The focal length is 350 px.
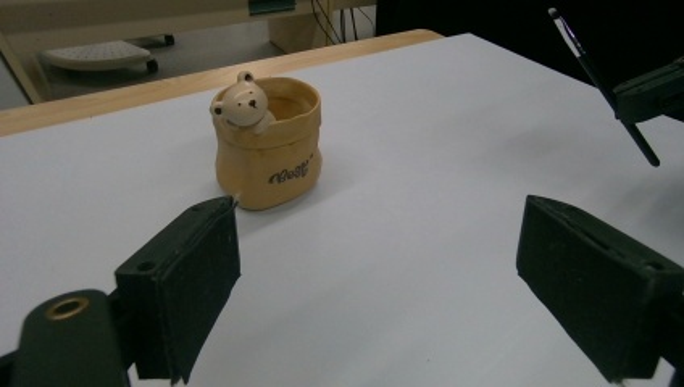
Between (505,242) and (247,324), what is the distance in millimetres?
198

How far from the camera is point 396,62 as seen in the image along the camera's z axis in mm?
512

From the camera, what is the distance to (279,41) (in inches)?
79.82

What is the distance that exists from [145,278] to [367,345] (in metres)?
0.170

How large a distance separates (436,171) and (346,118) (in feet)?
0.395

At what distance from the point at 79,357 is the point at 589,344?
9.3 centimetres

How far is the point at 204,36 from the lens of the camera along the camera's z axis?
2098 millimetres

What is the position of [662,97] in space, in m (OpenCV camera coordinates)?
(0.211, -0.063, 0.229)

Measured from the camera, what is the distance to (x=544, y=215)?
0.084 m

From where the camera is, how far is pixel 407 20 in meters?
1.462

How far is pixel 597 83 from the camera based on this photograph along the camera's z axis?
241 mm

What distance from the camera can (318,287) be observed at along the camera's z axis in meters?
0.232

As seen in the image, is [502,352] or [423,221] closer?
[502,352]

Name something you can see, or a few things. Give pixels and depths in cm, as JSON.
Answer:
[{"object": "tan cup", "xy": [270, 145], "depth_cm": 24.0}]

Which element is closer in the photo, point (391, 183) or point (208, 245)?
point (208, 245)

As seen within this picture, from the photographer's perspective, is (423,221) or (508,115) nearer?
(423,221)

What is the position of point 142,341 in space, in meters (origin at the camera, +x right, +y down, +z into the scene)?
(-0.037, 0.027, 0.064)

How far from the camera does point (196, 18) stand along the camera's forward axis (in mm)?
1316
